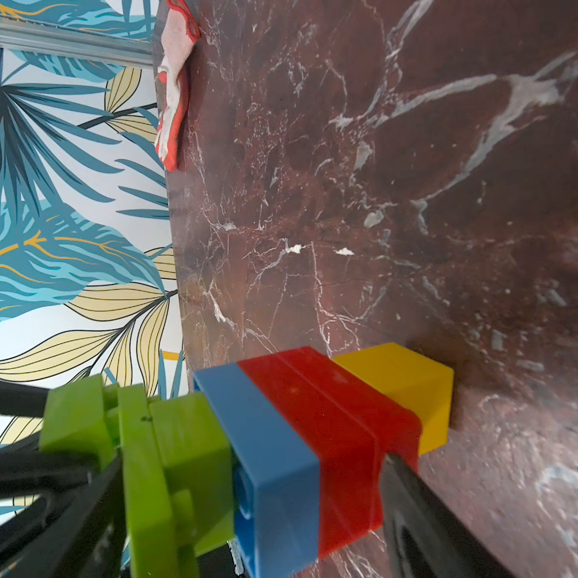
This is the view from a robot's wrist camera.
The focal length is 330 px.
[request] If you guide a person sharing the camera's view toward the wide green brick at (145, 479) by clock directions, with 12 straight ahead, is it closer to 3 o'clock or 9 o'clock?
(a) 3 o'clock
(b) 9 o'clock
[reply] b
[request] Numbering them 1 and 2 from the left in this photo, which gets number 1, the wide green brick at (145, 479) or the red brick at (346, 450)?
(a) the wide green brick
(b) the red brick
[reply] a
